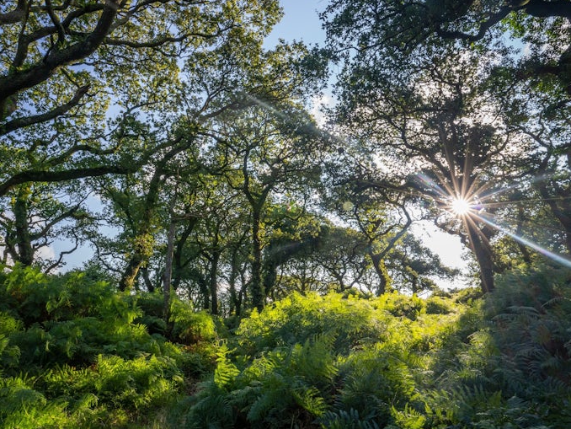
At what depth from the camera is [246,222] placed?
75.4 ft

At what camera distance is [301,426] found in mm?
3493

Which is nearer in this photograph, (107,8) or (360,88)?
(107,8)

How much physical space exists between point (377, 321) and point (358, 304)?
6.22 feet

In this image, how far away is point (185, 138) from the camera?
13.9m

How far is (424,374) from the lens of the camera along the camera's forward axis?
4289mm

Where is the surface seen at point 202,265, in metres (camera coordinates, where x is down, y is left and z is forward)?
(5.29, 8.61, 33.30)

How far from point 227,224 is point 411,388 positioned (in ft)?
68.5

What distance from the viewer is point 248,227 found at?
76.9 ft

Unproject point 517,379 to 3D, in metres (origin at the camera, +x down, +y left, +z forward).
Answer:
(1.91, -2.68, 3.85)

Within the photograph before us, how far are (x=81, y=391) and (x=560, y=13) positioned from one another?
14.6 metres

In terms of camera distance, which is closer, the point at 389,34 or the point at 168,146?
the point at 389,34

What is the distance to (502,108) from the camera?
38.8ft

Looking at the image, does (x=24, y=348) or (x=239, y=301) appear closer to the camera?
(x=24, y=348)

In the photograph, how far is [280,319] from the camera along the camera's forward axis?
867 cm

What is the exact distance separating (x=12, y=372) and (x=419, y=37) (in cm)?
1251

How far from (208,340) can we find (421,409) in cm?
820

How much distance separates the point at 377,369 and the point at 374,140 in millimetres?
12284

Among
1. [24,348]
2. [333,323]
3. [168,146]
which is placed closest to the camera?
[24,348]

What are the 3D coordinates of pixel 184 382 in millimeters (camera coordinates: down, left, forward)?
(3539, 2135, 6861)

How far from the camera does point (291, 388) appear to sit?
3624mm

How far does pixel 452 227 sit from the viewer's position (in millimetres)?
17700

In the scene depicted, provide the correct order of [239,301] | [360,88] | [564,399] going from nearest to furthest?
[564,399]
[360,88]
[239,301]
